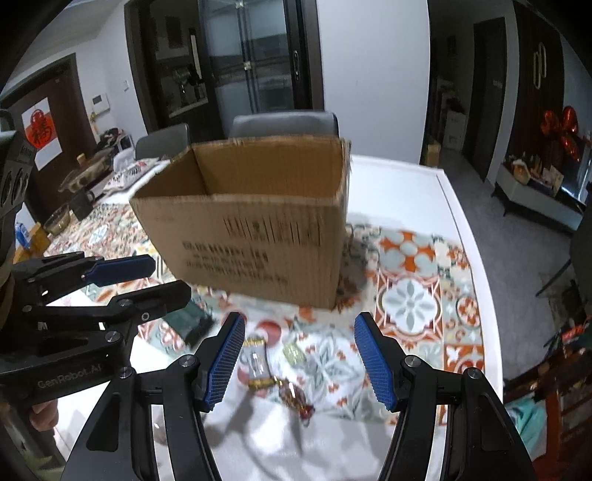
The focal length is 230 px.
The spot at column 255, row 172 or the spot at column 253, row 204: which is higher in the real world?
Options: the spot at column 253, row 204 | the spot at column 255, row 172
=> the spot at column 253, row 204
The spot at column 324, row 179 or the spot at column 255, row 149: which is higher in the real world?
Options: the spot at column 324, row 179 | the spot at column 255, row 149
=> the spot at column 255, row 149
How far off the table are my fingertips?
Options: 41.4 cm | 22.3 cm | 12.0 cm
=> 12.0 cm
